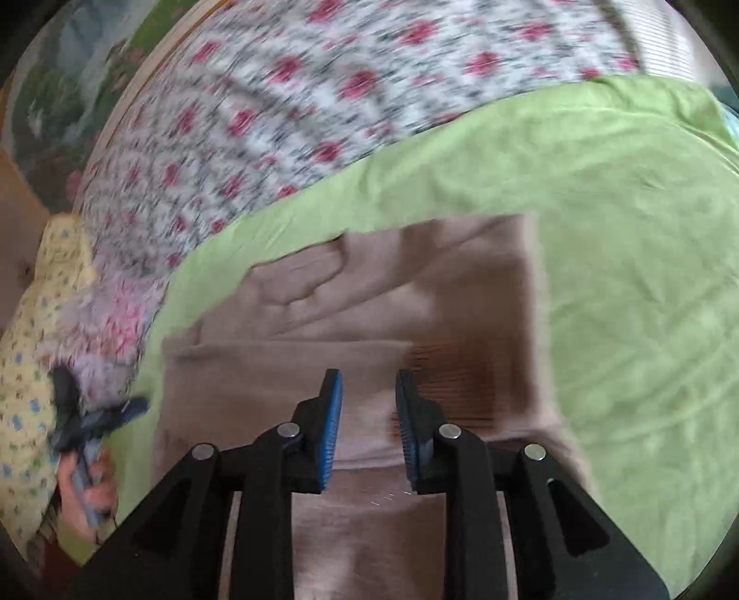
Kindly provide the distance between point x=584, y=222 and point x=274, y=228. I need it in centimetres.
40.9cm
Calculate the distance from point x=493, y=107 to point x=406, y=405. I need it in centimetres.
38.4cm
Range to point x=274, y=228 in centimetres?
41.8cm
depth of point x=406, y=405
I need it in centimetres.
9.3cm
what is distance between point x=389, y=183 and point x=596, y=287
I need it in centimetres.
27.6cm
Does point x=272, y=190 appear closer to the camera than point x=493, y=107 in this picture? (yes/no)
no
